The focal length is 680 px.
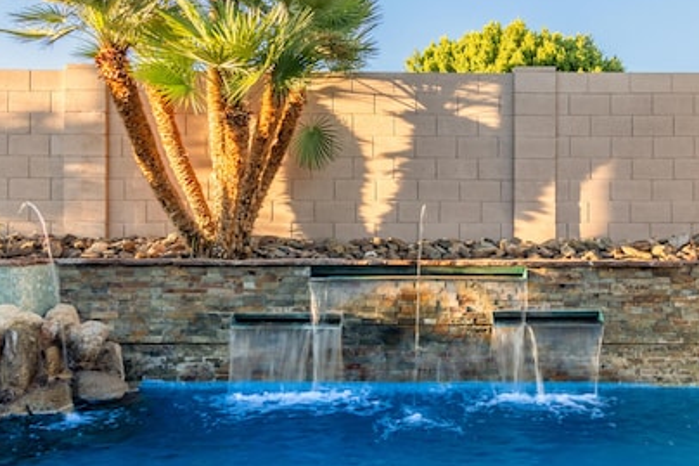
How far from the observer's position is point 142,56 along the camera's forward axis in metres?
8.74

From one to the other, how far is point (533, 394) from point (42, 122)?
26.2 feet

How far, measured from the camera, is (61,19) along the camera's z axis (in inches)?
338

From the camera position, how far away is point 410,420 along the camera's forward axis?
20.2ft

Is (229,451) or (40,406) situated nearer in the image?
(229,451)

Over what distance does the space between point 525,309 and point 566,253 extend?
1.57 m

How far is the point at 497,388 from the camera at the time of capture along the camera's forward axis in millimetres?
7422

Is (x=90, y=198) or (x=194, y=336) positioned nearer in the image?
(x=194, y=336)

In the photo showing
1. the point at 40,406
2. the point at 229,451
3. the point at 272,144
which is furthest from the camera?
the point at 272,144

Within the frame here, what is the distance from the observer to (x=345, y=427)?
5.99 metres

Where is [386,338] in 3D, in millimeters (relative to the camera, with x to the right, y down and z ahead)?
(425, 1182, 7658)

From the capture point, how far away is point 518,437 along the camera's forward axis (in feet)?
18.3

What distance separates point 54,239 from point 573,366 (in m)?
7.29

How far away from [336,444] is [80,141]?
6907mm

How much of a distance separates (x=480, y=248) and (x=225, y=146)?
3.62 metres

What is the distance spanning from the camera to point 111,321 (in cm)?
788

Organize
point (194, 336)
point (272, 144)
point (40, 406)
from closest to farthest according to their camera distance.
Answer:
point (40, 406), point (194, 336), point (272, 144)

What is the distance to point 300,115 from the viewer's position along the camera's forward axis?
9511 mm

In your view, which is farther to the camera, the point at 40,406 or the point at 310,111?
the point at 310,111

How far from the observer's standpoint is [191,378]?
25.7 ft

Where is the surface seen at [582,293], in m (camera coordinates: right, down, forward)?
(2.63, 0.68, 7.51)

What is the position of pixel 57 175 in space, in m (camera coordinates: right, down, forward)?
(-4.24, -0.84, 10.47)

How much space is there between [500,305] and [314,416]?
2526 mm
